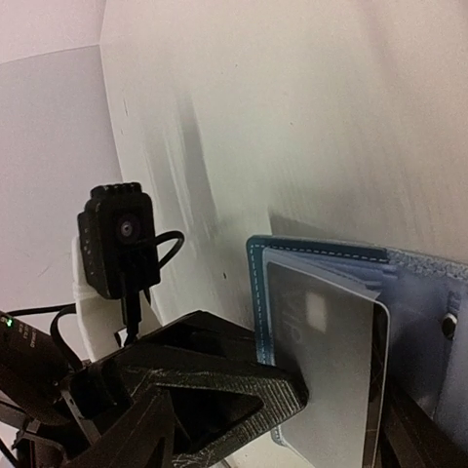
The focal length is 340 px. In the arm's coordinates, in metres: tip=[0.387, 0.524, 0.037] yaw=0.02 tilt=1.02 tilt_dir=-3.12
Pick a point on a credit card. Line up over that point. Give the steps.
Credit card: at (336, 362)
Going straight down, the gripper lands at: (355, 354)
Error right in the picture ≈ 0.006 m (as if seen from straight overhead; perspective puts the point's pixel left of the landing spot)
Error up in the picture ≈ 0.012 m (as if seen from straight overhead; perspective puts the point's pixel below the landing spot)
Picture right, in the arm's axes = (cos(yaw), sin(yaw)) = (cos(0.02), sin(0.02)) = (1.000, 0.020)
Picture up, in the arm's axes = (-sin(yaw), cos(yaw)) = (-0.020, 1.000)
Move = error right * picture right + error up * picture up = 0.006 * (1.000, 0.020) + 0.012 * (-0.020, 1.000) = (0.006, 0.012) m
Goal = tip + move = (0.387, 0.524) + (0.006, 0.012) = (0.393, 0.536) m
Length of the move = sqrt(0.006^2 + 0.012^2) = 0.013 m
Lined up before moving (within 0.02 m)? 0.013 < 0.02, so yes
